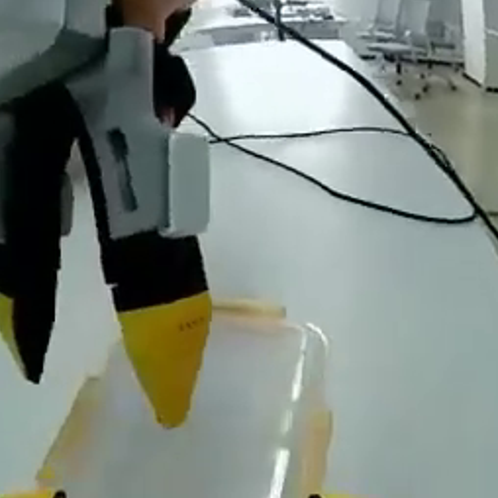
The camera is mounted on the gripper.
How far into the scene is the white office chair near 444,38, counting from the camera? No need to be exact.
Around 359 cm.
